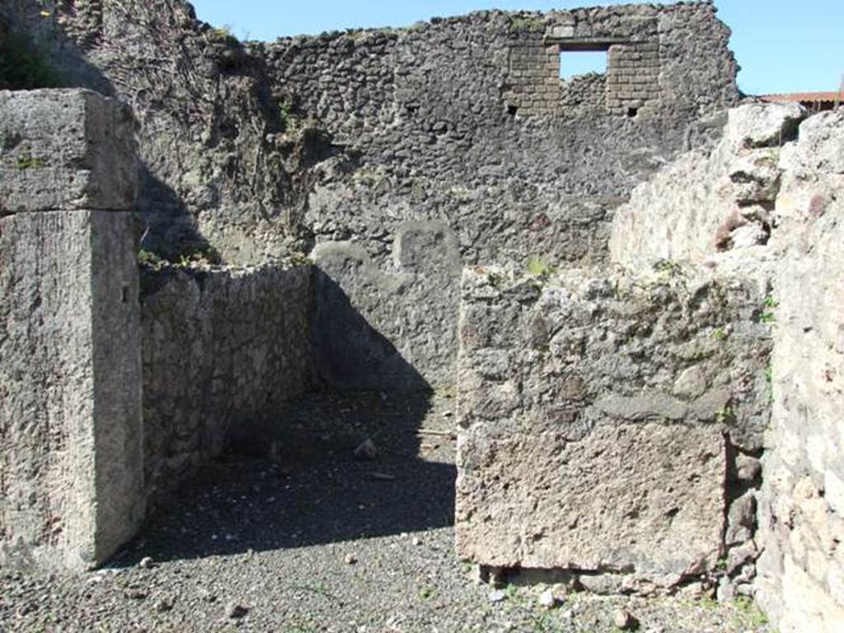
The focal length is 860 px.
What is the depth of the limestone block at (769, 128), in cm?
376.6
